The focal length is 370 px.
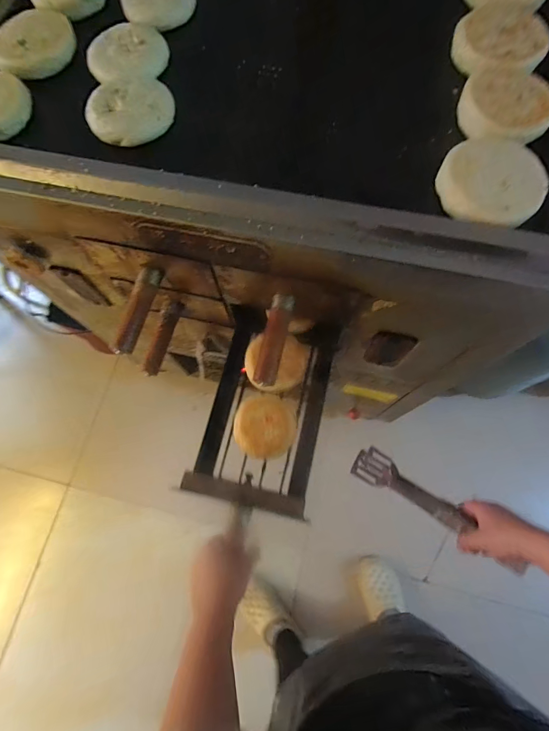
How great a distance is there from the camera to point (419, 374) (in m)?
0.674

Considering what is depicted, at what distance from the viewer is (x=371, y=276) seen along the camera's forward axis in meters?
0.434

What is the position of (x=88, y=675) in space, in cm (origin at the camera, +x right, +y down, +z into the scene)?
(-56.8, 94.9, 112.1)

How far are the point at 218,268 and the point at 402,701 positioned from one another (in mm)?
654

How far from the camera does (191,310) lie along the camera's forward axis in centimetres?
63.0

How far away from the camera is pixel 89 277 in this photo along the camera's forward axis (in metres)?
0.623

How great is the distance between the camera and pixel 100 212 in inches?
16.91

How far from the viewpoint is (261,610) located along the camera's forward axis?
3.460 feet

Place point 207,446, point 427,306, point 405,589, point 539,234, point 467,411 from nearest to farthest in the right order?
point 539,234 → point 427,306 → point 207,446 → point 405,589 → point 467,411

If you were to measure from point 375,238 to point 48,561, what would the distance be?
1368 millimetres

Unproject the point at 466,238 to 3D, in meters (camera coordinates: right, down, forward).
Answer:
(0.194, -0.128, 0.369)

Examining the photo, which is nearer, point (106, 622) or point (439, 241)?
point (439, 241)

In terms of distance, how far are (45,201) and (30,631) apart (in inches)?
51.90

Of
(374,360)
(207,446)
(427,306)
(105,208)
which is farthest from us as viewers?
(374,360)

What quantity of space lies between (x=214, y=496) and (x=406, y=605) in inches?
37.50

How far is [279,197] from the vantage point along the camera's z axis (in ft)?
1.294

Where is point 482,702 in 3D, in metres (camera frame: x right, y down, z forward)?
(0.264, 0.429, 0.466)

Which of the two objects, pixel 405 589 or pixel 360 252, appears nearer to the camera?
pixel 360 252

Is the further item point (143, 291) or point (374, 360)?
point (374, 360)

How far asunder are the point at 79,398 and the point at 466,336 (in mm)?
1249

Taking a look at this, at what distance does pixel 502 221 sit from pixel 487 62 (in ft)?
0.759

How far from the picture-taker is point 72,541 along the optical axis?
3.936ft

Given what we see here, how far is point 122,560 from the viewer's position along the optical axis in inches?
48.32
